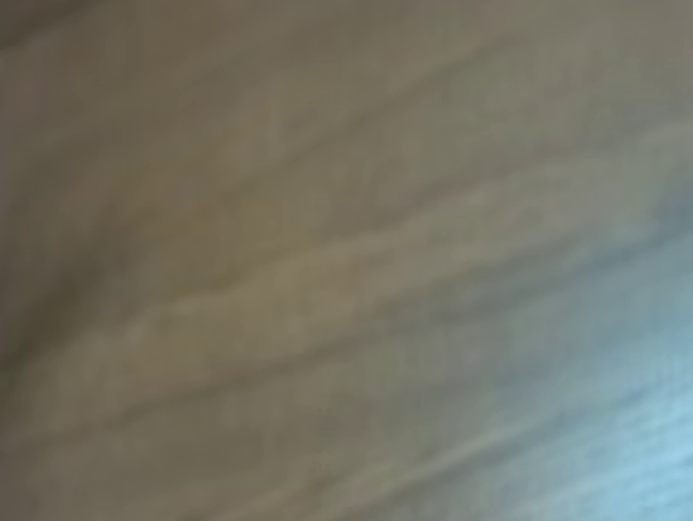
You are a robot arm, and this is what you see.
Of the spot at pixel 444,356 and the spot at pixel 73,301, which sits deeper in the scene? Answer in a sentence. Of the two, the spot at pixel 444,356 and the spot at pixel 73,301, the farther is the spot at pixel 73,301.
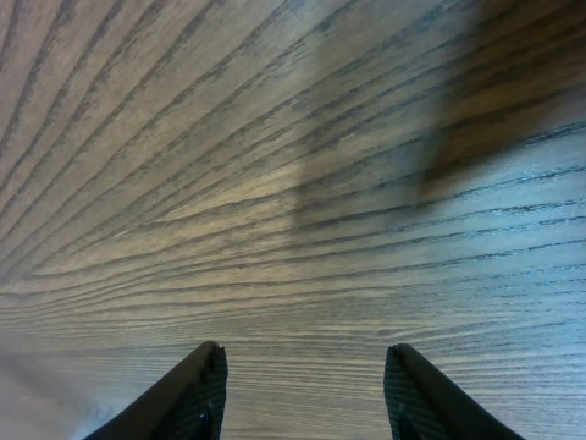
Of the spot at pixel 526,131 and the spot at pixel 491,355, which sits deeper in the scene? Answer in a sentence. Of the two, the spot at pixel 526,131 and the spot at pixel 491,355, the farther is the spot at pixel 491,355.
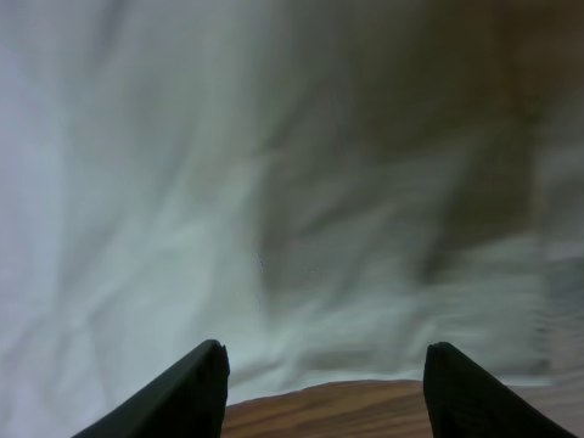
Of the spot at pixel 118,85 and the spot at pixel 123,195, which sits deeper in the scene? Answer in a sentence. Of the two, the spot at pixel 118,85 and the spot at pixel 123,195, the farther is the spot at pixel 123,195.
